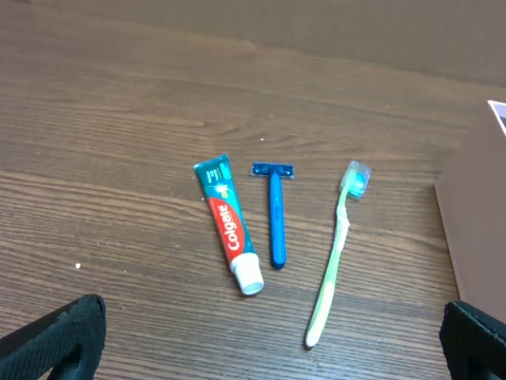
Splitting the photo down the middle, which half would be safe to throw away if the green-and-white toothbrush seen at (x=333, y=263) is needed, left or right? -> Left
From the camera's view, which side of the small red-and-teal toothpaste tube seen at (x=230, y=224) should you push, left or right, to slide it toward the green-and-white toothbrush seen at (x=333, y=263)? -> Left
